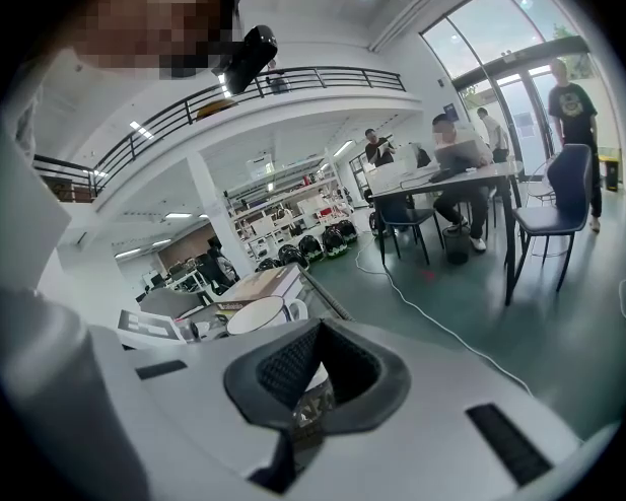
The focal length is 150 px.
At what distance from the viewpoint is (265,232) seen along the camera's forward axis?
2.46 meters

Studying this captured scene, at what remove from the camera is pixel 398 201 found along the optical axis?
150.6cm

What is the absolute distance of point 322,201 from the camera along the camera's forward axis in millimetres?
2632

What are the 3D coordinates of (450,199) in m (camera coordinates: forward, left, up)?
(1.183, -1.395, 0.519)

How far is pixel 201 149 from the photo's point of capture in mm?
1848

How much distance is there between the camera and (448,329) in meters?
0.64

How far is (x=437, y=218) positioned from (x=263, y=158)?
10.010 feet

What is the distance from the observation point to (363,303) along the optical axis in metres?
1.19

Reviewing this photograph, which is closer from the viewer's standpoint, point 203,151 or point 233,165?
point 203,151

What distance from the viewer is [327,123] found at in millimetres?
3014

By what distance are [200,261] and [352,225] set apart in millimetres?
2880

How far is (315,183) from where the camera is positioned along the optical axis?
2.58m

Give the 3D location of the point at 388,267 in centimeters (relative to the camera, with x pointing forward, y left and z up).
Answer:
(150.4, -78.7, -17.8)

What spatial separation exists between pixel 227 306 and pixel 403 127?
587.9 cm

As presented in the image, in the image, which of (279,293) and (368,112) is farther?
(368,112)

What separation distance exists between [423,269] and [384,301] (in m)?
0.52

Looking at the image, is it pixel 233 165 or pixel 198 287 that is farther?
pixel 198 287
